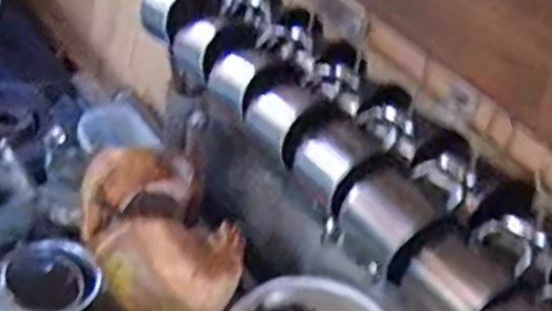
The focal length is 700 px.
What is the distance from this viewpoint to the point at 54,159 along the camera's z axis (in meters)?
0.94

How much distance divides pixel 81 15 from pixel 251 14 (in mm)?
754

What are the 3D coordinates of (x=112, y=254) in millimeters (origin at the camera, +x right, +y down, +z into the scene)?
(-181, 109, 751)

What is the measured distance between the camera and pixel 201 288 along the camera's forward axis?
0.76 meters

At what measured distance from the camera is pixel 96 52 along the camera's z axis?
4.469ft

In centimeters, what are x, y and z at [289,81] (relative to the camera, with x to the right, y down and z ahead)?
(0.9, -6.3, 62.8)

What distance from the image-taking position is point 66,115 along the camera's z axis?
122.5cm

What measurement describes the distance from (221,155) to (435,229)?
0.47 metres

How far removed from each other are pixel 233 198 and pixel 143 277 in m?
0.23

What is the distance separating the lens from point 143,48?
1312 millimetres

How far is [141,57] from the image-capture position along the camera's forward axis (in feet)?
4.32

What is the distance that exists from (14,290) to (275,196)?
0.36 metres

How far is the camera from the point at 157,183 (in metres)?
0.83

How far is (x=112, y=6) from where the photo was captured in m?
1.31

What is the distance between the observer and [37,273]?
0.84m

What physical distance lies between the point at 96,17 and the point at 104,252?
2.283 feet

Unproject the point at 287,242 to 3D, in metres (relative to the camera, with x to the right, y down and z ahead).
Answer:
(0.014, 0.117, 0.942)

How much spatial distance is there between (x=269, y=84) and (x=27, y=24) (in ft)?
2.85
